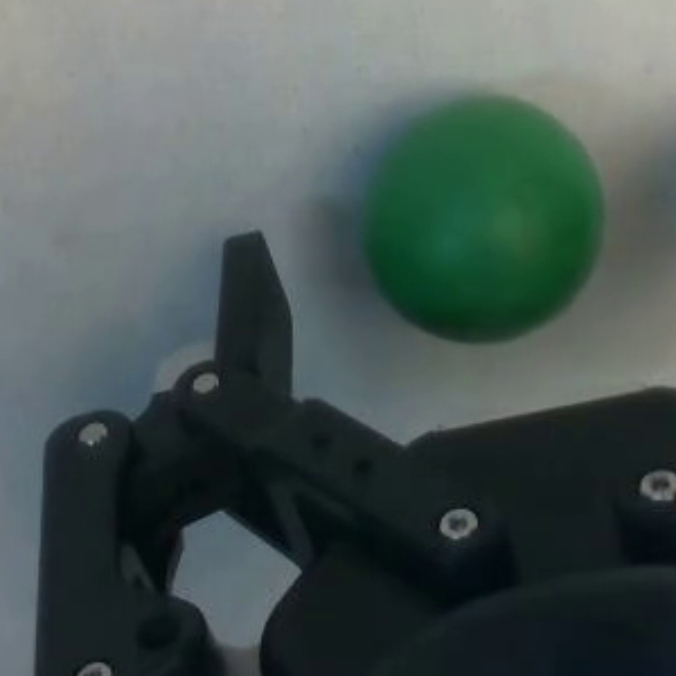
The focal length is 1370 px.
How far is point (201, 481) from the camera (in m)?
0.18
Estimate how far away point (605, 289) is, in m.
0.28
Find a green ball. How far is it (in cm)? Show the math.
Pixel: (485, 215)
Edge pixels: (482, 95), (482, 341)
Apparent span = 341 - 95 = 246 px
True span ~ 4.1 cm
Distance from the camera = focal length * true span / apparent span = 1370 * 4.1 / 246 = 22.8 cm
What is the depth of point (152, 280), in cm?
26.8
